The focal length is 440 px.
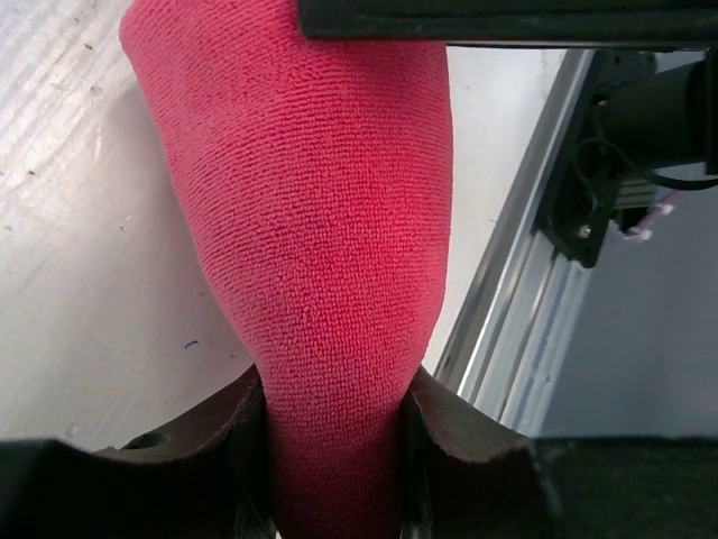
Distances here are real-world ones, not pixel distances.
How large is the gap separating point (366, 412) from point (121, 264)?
0.108 m

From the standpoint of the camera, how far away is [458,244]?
0.250 m

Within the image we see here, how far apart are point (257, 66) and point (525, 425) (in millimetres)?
277

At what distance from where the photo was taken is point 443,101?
101 mm

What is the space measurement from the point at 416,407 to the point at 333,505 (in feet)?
0.100

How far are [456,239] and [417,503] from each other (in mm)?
185

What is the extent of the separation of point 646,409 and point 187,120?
1.492ft

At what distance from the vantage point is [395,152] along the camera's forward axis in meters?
0.092

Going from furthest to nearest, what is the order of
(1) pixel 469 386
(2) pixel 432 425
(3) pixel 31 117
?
(1) pixel 469 386
(3) pixel 31 117
(2) pixel 432 425

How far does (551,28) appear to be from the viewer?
6.5 centimetres

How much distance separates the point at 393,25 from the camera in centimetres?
7.7

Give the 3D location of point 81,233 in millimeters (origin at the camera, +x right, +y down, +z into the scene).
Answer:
(-95, -13, 144)

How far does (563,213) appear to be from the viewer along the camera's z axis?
0.293 metres

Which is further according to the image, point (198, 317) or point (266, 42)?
point (198, 317)

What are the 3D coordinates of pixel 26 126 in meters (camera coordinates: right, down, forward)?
(-0.106, -0.046, 0.135)

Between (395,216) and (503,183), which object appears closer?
(395,216)

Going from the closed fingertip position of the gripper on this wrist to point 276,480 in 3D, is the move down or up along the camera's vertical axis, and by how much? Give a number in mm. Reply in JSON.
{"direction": "down", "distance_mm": 24}

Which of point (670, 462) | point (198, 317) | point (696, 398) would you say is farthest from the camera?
point (696, 398)

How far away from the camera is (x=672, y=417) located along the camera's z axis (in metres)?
0.436

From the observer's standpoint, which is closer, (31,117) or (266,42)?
(266,42)

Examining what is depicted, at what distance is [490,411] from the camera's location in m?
0.271

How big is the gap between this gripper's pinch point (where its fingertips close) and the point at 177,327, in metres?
0.064

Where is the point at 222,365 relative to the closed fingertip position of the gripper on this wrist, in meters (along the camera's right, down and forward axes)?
(-0.049, 0.012, 0.026)

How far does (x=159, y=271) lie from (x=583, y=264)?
0.919 feet

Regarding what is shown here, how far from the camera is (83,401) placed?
0.147m

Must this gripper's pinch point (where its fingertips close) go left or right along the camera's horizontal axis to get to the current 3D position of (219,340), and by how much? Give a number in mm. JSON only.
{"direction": "left", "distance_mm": 50}

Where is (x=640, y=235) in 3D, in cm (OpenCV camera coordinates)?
(23.5, -3.3, 37.2)
